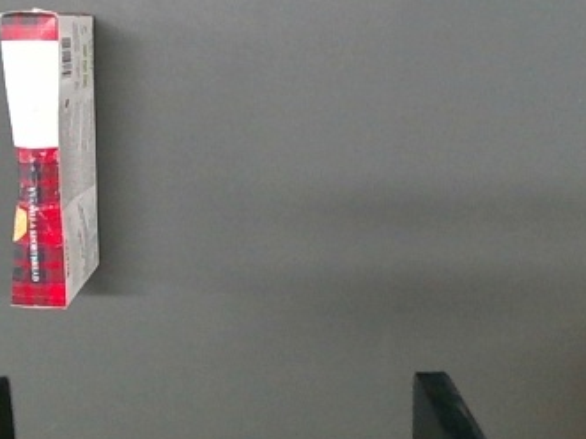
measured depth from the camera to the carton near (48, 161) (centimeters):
43.8
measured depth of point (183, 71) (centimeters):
52.0
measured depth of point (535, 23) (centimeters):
52.2
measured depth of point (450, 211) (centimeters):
56.5
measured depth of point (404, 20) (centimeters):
51.7
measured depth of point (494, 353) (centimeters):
60.4
